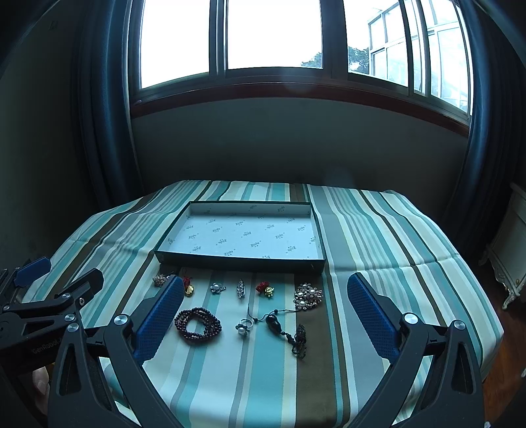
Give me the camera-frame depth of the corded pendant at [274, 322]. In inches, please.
10.3 in
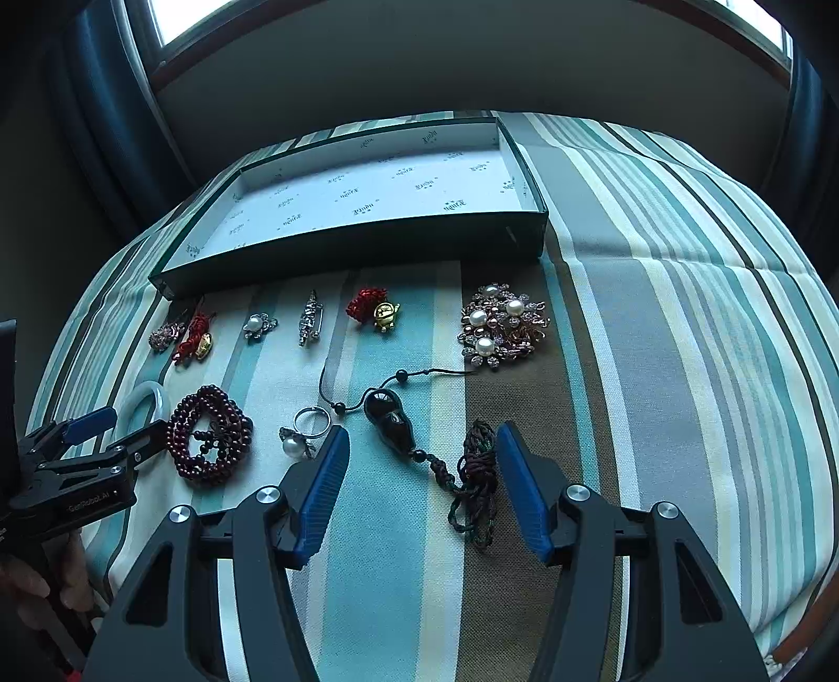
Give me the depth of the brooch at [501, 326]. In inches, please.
6.3 in
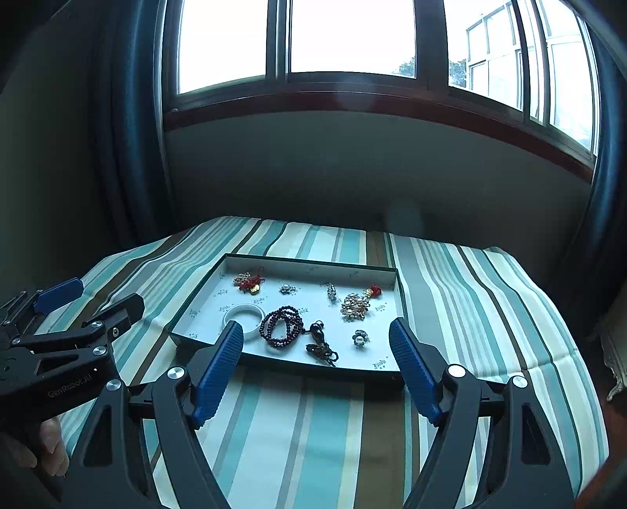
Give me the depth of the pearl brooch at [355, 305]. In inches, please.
14.7 in
